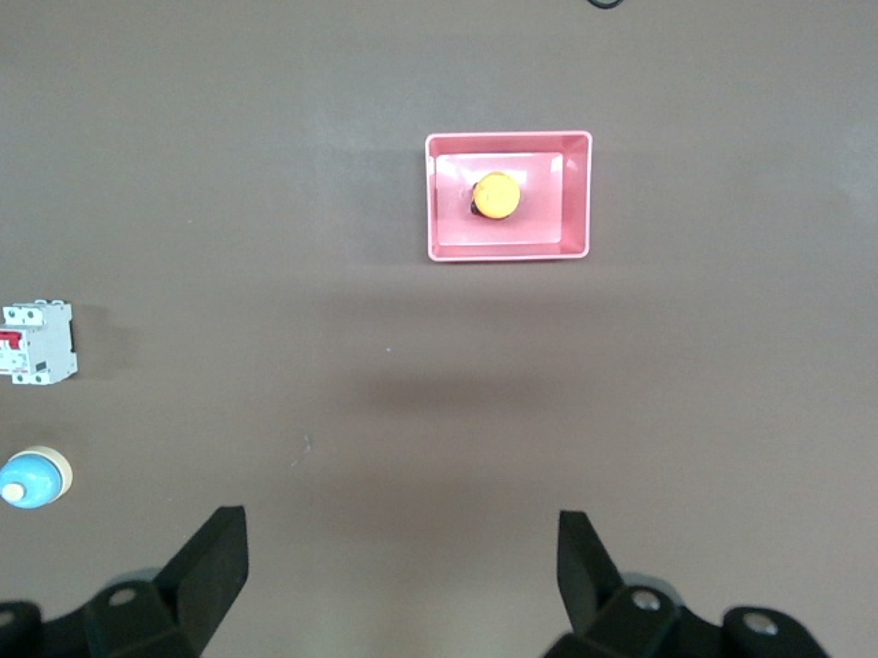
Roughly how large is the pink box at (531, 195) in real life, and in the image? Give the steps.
Physical size ≈ 15.0 cm
Edge pixels: (429, 197), (589, 194)
Size in pixels = √((589 - 429)² + (197 - 194)²) = 160 px
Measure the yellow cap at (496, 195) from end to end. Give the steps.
Physical size ≈ 3.8 cm
Edge pixels: (480, 212), (512, 180)
Size in pixels = √((512 - 480)² + (212 - 180)²) = 45 px
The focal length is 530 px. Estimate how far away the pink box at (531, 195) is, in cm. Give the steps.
Depth = focal length × physical size / size in pixels = 530 × 15.0 / 160 = 49.7 cm
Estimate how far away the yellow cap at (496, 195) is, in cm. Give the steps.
Depth = focal length × physical size / size in pixels = 530 × 3.8 / 45 = 44.8 cm
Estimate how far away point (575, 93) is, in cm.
51.3
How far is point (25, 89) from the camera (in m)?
0.503
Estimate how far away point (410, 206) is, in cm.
53.3
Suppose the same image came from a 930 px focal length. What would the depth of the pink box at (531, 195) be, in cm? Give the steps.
Depth = focal length × physical size / size in pixels = 930 × 15.0 / 160 = 87.2 cm
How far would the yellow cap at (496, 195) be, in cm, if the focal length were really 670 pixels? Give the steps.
Depth = focal length × physical size / size in pixels = 670 × 3.8 / 45 = 56.6 cm
